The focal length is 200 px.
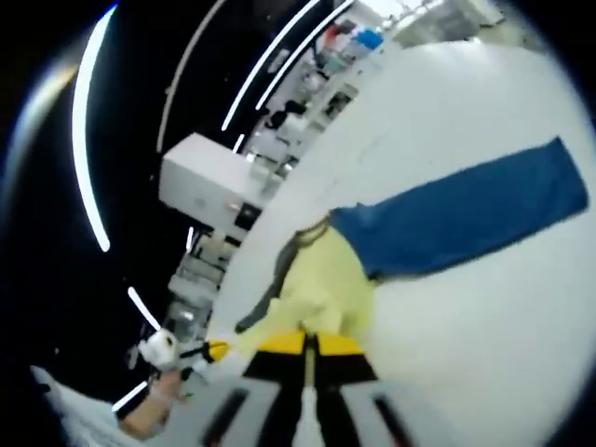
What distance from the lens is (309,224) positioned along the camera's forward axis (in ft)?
1.734

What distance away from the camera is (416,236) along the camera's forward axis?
0.211 m

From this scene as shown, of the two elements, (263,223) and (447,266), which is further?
(263,223)

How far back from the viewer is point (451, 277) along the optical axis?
0.153m

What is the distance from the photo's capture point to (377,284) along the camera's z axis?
0.779 feet

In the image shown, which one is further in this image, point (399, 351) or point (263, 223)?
point (263, 223)

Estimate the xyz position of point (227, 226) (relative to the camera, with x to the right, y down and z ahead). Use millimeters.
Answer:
(-1301, -231, 3081)

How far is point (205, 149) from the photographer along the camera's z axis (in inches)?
108.31

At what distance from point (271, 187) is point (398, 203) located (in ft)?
9.837

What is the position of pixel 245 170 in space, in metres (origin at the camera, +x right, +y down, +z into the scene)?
(-0.997, -1.152, 2.983)

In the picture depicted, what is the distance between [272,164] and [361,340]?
2.622 meters

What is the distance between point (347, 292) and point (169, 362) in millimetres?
369

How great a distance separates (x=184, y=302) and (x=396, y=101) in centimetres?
616.3

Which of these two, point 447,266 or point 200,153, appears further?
point 200,153

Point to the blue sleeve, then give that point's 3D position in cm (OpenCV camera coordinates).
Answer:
(466, 219), at (17.0, -2.3, 15.6)

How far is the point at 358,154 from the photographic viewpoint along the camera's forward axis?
460mm

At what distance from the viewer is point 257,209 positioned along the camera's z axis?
277.5 cm

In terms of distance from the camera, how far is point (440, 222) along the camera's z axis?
0.609 ft
